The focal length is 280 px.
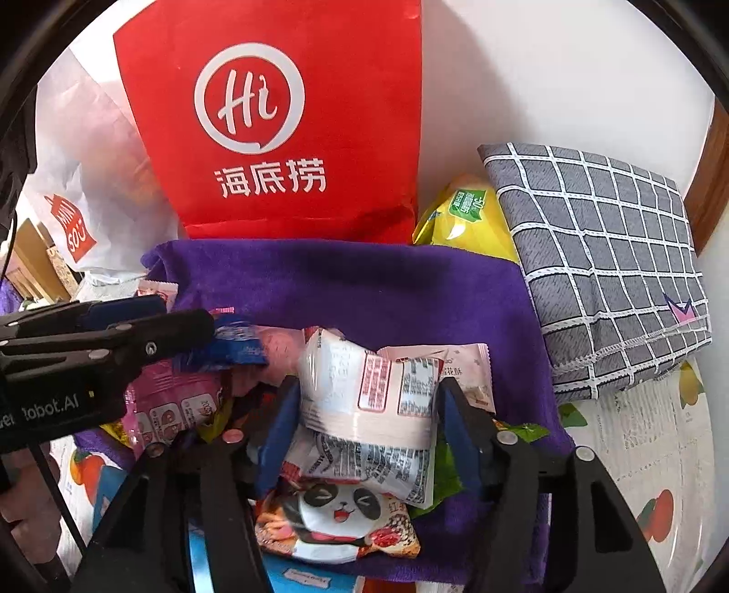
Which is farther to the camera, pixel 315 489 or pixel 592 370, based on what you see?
pixel 592 370

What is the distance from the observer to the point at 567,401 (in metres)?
0.146

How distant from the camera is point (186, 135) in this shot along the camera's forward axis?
0.146 meters

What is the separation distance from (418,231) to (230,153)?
16.2cm

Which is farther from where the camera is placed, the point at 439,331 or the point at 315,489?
the point at 439,331

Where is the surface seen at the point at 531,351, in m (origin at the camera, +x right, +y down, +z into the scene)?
(0.102, 0.026, 0.157)

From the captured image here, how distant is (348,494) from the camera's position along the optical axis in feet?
0.316

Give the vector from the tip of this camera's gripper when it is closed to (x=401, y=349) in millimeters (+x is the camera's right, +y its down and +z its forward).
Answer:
(19, -11, 52)

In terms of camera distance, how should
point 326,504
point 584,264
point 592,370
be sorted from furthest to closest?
point 584,264, point 592,370, point 326,504

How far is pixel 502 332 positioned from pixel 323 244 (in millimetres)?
147

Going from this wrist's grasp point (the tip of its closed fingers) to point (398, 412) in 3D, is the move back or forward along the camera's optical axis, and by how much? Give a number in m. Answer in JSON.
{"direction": "back", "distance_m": 0.022}

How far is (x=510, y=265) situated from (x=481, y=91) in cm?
18.2

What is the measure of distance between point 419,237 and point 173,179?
8.80 inches

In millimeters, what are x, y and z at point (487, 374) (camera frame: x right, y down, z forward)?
(74, 40, 165)

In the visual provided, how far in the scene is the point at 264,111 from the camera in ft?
0.450

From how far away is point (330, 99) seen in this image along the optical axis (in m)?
0.133

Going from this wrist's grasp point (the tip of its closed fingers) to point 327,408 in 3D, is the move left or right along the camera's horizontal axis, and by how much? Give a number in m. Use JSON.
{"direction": "left", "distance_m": 0.019}

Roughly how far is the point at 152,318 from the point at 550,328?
0.724 ft

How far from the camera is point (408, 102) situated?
0.134 metres

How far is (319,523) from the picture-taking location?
8.8 centimetres

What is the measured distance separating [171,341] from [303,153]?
0.468ft

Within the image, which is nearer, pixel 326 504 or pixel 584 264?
pixel 326 504

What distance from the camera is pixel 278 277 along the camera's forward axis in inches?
9.01

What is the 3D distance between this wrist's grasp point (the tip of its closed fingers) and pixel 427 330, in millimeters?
79

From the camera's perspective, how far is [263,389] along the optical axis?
6.62 inches

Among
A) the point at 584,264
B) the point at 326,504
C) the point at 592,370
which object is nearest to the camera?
the point at 326,504

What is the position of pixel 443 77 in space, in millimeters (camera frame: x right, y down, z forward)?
(69, -223, 193)
